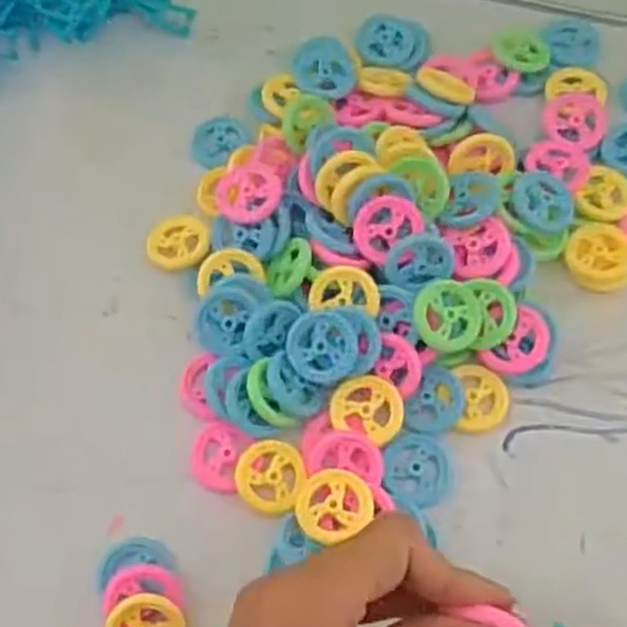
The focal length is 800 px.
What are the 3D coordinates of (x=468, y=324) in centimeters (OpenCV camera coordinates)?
(6.4, 0.5, 33.9)

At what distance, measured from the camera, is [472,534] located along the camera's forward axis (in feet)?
1.066

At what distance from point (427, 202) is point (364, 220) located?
3.2cm

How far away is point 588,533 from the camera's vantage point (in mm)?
334

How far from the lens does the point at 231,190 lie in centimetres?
36.4

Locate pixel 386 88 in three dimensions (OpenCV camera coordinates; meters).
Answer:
(0.036, -0.111, 0.400)

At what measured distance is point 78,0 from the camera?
419 mm

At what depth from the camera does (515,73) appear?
0.414 meters

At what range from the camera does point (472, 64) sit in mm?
415

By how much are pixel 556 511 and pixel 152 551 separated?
166mm

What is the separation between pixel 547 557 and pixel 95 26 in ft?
1.108

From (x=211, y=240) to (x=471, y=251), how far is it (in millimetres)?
116

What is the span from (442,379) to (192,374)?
0.349 ft

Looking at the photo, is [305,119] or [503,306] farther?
[305,119]

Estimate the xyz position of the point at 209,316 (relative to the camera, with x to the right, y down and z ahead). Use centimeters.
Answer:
(-4.5, 0.1, 34.3)

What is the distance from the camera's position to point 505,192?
0.366 m

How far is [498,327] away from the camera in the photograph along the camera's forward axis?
344mm

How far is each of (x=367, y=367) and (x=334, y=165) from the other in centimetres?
8.9

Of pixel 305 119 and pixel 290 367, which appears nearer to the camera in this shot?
pixel 290 367

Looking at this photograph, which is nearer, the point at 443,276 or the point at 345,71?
the point at 443,276

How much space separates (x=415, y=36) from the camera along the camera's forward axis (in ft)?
1.370
